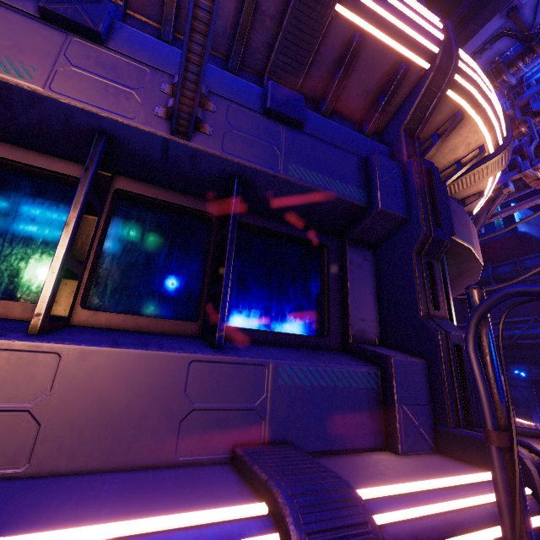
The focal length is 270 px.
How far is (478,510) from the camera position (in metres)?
1.49

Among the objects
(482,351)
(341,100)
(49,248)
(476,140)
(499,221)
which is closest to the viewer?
(482,351)

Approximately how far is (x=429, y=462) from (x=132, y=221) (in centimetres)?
323

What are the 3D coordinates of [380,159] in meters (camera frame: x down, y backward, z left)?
(-1.27, -3.12, -1.27)

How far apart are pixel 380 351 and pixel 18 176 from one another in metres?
3.62

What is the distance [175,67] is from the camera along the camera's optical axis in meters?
2.45

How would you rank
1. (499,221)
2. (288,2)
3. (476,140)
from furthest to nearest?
(499,221)
(476,140)
(288,2)

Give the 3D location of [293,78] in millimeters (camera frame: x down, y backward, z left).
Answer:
(-2193, -3084, -265)

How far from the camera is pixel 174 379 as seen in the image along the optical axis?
1763 mm

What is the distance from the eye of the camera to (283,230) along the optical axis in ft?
10.2

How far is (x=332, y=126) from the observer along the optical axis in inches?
123

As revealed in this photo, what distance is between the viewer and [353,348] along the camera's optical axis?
9.30 feet

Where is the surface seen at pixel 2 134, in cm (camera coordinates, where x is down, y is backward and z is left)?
(-108, -216, 214)

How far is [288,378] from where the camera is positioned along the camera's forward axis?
2080 mm

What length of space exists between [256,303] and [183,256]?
90cm

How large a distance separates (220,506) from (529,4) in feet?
42.2

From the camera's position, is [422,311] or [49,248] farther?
[422,311]

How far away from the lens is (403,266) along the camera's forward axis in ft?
9.76

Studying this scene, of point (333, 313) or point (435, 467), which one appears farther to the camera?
point (333, 313)

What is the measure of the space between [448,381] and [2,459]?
3.06m

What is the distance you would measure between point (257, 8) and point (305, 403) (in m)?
3.68

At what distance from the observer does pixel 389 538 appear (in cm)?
123

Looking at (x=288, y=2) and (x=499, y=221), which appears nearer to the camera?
(x=288, y=2)
